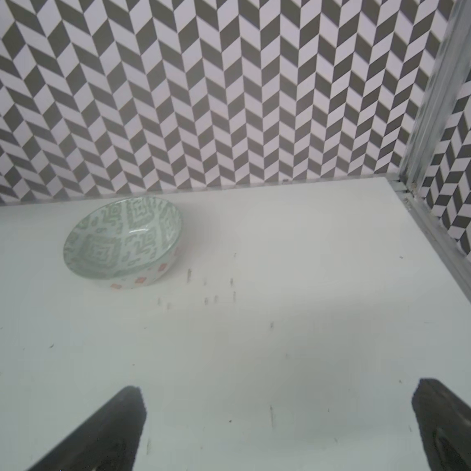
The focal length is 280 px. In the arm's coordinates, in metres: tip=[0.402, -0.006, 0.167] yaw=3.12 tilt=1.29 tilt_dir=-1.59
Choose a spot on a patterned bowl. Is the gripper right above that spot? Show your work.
Patterned bowl: at (124, 242)
Where the gripper would land: below the image
Error right in the image ≈ -0.162 m
Error up in the image ≈ 0.207 m
Image right, in the arm's axes = (cos(yaw), sin(yaw)) = (cos(3.12), sin(3.12)) = (-1.000, 0.022)
Image up, in the arm's axes = (-sin(yaw), cos(yaw)) = (-0.022, -1.000)
Move = error right × image right + error up × image up = -0.162 × (-1.000, 0.022) + 0.207 × (-0.022, -1.000) = (0.157, -0.211) m
Goal = tip + move = (0.402, -0.006) + (0.157, -0.211) = (0.559, -0.217) m
Length of the move = √(0.157² + (-0.211)²) = 0.263 m
Lined up (within 0.02 m)? 0.263 ≥ 0.02, so no
